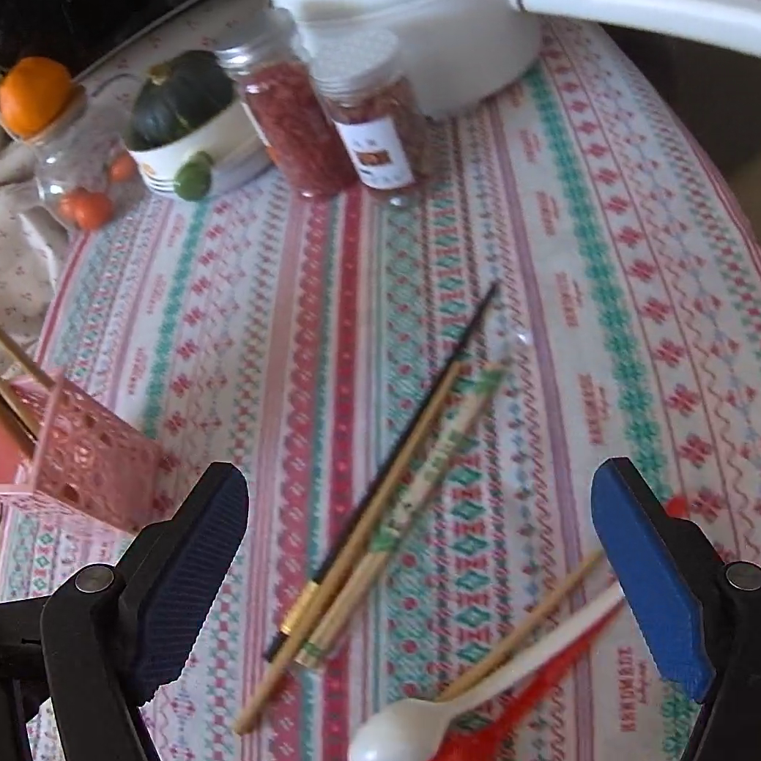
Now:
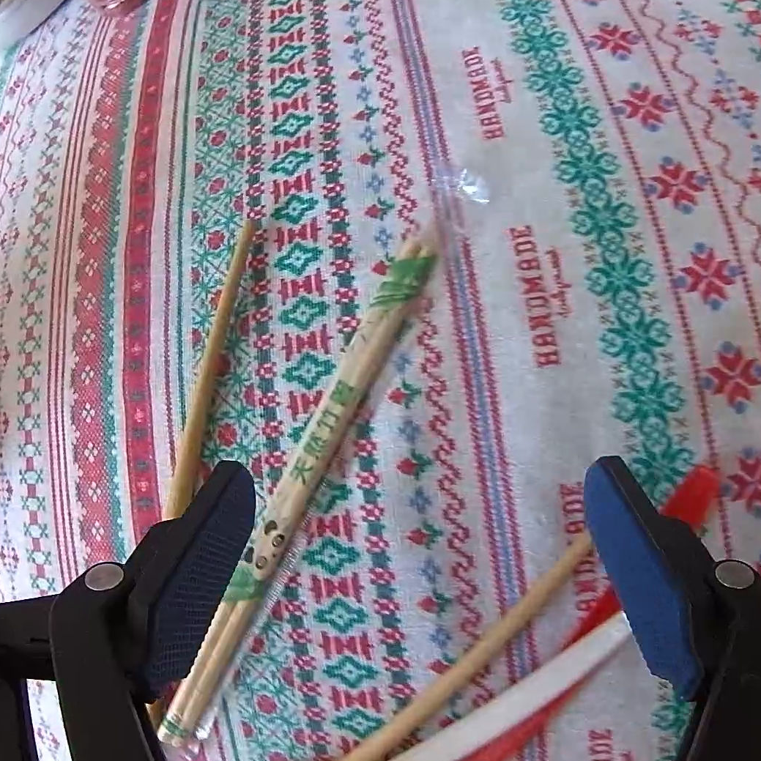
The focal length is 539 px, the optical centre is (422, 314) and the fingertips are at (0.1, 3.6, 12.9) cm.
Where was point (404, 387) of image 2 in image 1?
[519, 453]
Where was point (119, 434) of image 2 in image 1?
[324, 477]
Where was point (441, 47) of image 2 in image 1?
[544, 270]
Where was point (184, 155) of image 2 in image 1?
[379, 315]
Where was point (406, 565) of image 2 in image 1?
[515, 547]
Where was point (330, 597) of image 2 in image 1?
[466, 569]
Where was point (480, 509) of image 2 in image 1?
[558, 517]
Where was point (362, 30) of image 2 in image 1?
[496, 253]
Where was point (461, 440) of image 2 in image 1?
[549, 481]
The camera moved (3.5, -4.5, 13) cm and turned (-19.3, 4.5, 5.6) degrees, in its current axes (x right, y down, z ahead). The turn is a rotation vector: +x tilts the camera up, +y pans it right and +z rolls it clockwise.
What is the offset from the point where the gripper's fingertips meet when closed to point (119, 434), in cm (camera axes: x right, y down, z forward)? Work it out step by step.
Match in image 1: (324, 477)
Lens distortion: too large to triangulate
Depth by eye ≈ 16.8 cm
Right of the camera ≈ -10.9 cm
Down from the camera ≈ 4.3 cm
Offset = (right, down, depth) − fingertips = (-10.9, 4.3, 16.8) − (0.1, 3.6, 12.9) = (-11.0, 0.7, 3.9) cm
Would the fingertips close on that exact spot? no
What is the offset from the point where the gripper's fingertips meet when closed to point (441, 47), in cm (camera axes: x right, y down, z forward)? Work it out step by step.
Match in image 1: (544, 270)
Lens distortion: large, but it mostly cancels out here
With the camera's turn undone = (544, 270) rotated by (19.3, -4.5, -5.6) degrees = (494, 66)
Parallax in x = 494 − 441 = 53 px
Pixels from centre = 494 − 422 = 72 px
Depth = (focal length × move right − pixels from centre × move ahead) ÷ parallax = (539 × 3.5 − 72 × 13) ÷ 53 = (1886.5 − 936) ÷ 53 = 950.5 ÷ 53 = 17.9 cm
Right of the camera ≈ 0.7 cm
Down from the camera ≈ -9.7 cm
Offset = (right, down, depth) − fingertips = (0.7, -9.7, 17.9) − (0.1, 3.6, 12.9) = (0.6, -13.3, 5.0) cm
Would the fingertips close on that exact spot? no
